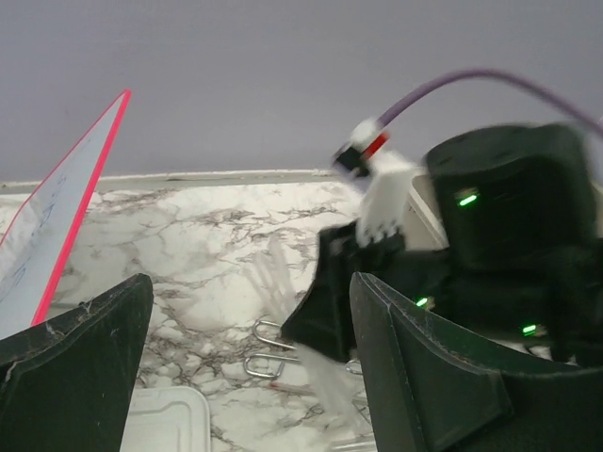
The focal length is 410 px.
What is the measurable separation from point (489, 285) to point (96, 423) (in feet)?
0.686

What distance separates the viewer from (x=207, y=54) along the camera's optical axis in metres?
0.577

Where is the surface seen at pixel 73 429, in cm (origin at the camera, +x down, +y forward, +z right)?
(4.4, 8.3, -4.9)

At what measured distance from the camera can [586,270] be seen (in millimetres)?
204

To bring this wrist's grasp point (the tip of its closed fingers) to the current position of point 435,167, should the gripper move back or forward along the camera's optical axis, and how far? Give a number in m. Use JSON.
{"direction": "forward", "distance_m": 0.068}

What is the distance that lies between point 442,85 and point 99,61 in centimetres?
53.3

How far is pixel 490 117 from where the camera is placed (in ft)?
2.578

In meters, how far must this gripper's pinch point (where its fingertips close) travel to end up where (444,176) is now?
0.114

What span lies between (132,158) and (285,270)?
329 mm

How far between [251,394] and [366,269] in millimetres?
279

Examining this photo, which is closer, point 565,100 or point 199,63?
point 199,63

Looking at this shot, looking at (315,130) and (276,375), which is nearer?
(276,375)

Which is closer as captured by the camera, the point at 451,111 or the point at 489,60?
the point at 489,60

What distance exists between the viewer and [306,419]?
18.49 inches

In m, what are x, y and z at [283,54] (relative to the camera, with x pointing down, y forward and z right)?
(-0.254, 0.603, -0.028)

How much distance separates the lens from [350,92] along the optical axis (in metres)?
0.679

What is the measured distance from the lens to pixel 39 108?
1.897 ft

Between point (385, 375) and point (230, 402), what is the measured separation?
0.411 metres

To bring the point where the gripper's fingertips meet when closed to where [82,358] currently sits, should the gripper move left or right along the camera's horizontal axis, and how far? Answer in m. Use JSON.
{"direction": "left", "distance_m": 0.031}

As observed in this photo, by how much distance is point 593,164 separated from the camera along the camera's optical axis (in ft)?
2.859

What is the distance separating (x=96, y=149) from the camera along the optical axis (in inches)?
15.76

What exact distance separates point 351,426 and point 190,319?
0.785ft

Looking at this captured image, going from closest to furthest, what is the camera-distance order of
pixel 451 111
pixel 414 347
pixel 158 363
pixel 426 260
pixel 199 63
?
1. pixel 414 347
2. pixel 426 260
3. pixel 158 363
4. pixel 199 63
5. pixel 451 111

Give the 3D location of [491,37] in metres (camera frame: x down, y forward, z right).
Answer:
(-0.295, 0.658, 0.296)

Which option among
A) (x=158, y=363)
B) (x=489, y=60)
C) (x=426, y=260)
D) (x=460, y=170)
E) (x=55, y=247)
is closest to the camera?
(x=460, y=170)

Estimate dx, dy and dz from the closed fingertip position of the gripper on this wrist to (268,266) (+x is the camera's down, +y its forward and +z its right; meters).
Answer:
(0.039, 0.462, -0.032)

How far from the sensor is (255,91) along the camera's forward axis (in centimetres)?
63.9
